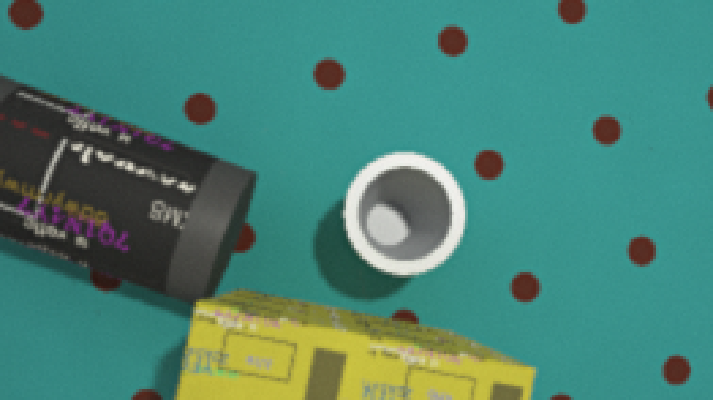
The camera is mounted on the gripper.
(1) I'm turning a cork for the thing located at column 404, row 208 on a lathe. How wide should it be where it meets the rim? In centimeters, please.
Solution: 4 centimeters
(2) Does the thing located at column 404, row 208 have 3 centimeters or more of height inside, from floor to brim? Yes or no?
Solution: yes
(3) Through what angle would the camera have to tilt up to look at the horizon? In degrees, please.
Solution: 84 degrees
